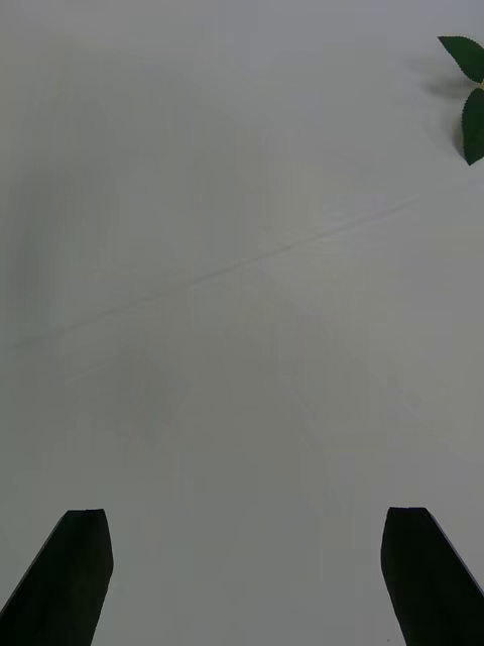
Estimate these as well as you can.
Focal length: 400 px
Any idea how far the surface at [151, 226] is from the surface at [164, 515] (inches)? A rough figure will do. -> I'd say 9 in.
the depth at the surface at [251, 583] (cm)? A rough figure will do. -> Its depth is about 25 cm.
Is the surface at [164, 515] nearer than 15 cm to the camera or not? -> no
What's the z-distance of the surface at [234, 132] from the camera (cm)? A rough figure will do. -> It's roughly 39 cm from the lens.
